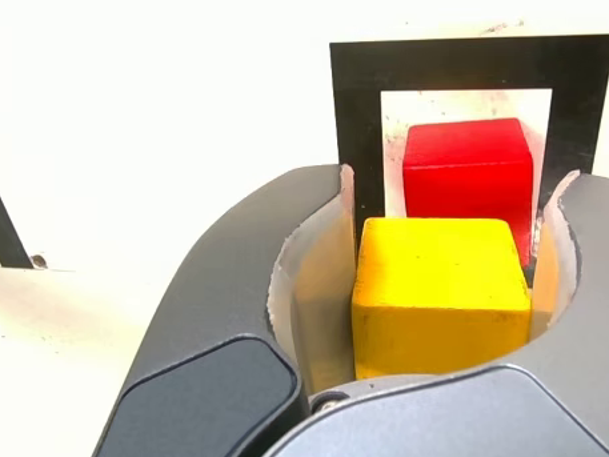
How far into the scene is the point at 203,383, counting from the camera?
Estimated at 7.0 cm.
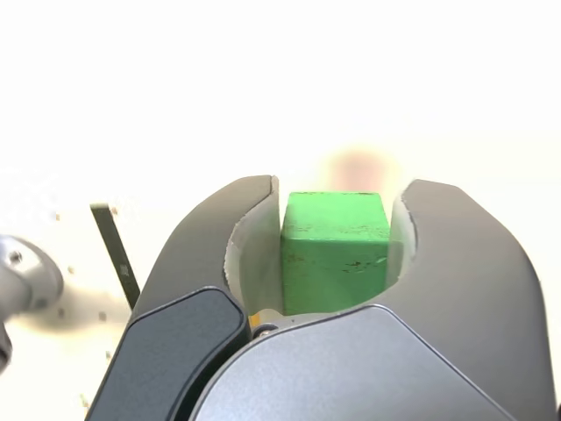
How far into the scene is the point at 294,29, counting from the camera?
Estimated at 26.0 cm.
